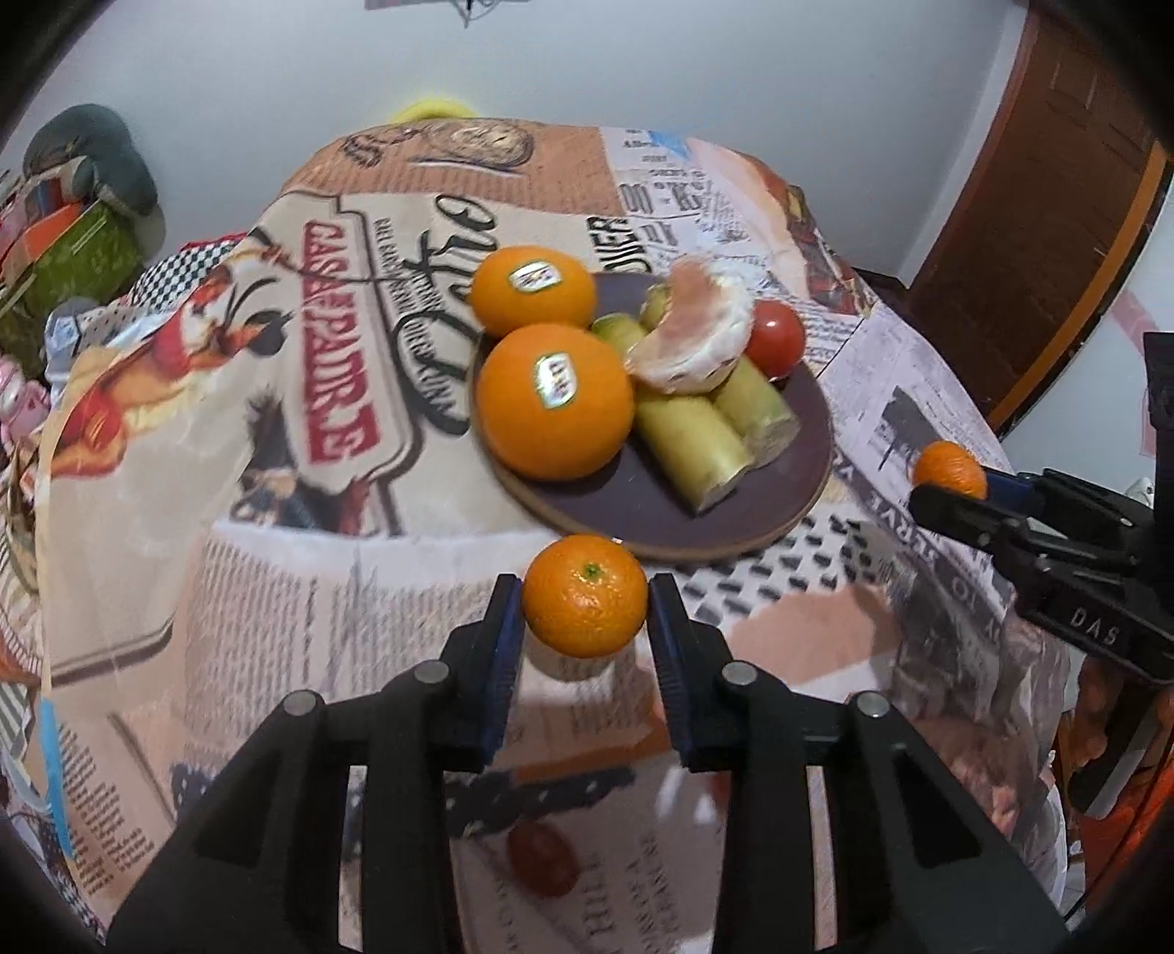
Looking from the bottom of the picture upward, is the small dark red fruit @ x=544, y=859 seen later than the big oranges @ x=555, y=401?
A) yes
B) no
B)

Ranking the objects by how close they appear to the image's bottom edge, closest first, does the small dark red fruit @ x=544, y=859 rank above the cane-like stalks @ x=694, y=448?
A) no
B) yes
B)

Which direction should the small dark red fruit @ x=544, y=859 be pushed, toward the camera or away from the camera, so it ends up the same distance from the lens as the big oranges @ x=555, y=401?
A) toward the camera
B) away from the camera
B)

